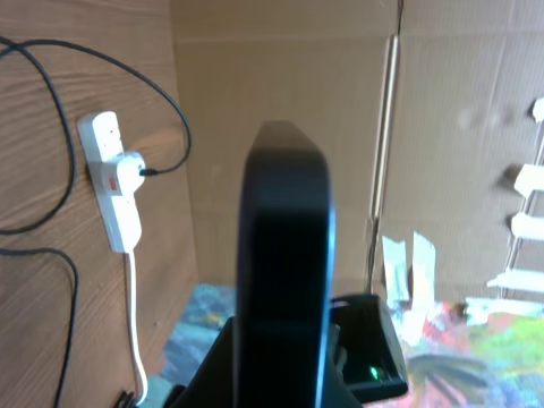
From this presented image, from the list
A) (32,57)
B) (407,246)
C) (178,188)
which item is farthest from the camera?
(407,246)

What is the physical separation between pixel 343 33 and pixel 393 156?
26.7 centimetres

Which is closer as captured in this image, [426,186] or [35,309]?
[35,309]

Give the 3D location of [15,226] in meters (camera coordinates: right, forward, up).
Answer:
(-0.259, 0.355, -0.022)

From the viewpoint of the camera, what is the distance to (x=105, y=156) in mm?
469

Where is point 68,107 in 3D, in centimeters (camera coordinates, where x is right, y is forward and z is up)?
(-24.5, 42.9, 11.7)

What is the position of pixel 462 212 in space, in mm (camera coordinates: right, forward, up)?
(413, 817, -18)

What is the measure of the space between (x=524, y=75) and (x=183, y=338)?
1.03 metres

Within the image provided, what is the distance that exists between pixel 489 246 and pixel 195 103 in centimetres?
72.3

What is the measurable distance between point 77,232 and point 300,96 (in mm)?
498

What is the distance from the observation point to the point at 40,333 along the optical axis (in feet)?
1.29

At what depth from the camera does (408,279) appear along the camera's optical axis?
89.4 centimetres

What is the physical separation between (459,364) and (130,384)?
83.4 centimetres

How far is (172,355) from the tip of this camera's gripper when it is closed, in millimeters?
1120

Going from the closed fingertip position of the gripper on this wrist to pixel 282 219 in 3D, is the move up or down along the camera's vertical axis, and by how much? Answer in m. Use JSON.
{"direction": "up", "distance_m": 0.032}

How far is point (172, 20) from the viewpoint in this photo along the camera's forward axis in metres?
0.72

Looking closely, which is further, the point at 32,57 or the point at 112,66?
the point at 112,66

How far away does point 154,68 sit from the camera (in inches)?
25.91

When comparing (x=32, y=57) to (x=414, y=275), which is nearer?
(x=32, y=57)

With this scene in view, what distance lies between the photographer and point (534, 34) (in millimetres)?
675

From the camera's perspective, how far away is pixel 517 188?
0.78 metres

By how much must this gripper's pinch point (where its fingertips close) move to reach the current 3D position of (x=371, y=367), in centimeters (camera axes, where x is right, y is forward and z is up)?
(6.9, 14.3, -7.1)

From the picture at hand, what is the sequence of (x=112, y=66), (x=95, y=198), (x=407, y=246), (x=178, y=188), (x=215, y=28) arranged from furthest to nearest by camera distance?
(x=407, y=246), (x=178, y=188), (x=215, y=28), (x=112, y=66), (x=95, y=198)

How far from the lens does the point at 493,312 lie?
91.1 cm

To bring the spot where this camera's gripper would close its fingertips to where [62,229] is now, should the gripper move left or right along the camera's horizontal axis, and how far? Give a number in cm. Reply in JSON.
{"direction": "left", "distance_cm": 24.5}

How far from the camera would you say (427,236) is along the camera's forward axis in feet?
2.78

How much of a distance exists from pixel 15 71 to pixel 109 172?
0.492 feet
